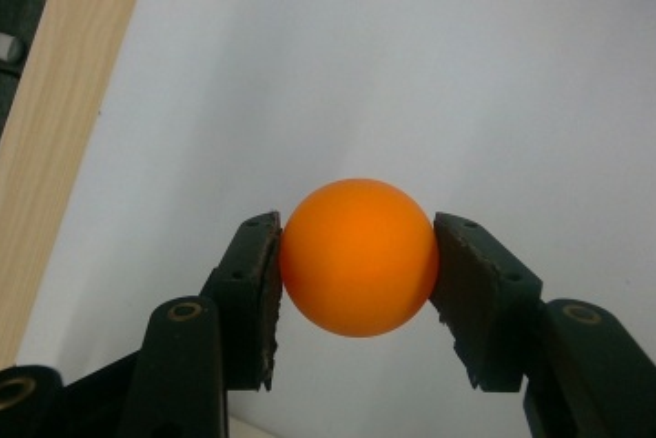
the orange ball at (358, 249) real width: 0.034 m
